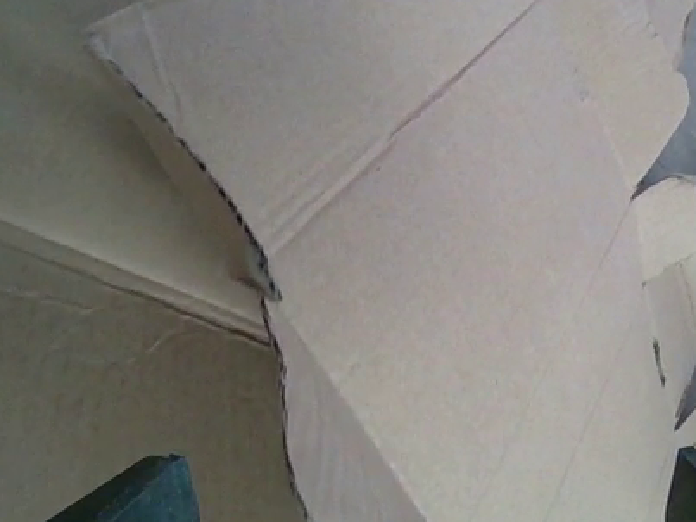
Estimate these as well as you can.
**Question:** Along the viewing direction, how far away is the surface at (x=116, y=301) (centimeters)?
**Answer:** 15.1cm

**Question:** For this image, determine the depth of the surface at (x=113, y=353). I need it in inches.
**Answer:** 5.5in

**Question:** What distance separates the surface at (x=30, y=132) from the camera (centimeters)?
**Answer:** 14.7cm

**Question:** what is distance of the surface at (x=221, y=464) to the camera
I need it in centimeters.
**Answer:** 13.8cm

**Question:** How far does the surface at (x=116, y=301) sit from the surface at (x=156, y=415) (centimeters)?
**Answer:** 2.9cm

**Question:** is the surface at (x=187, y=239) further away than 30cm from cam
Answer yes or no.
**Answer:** No

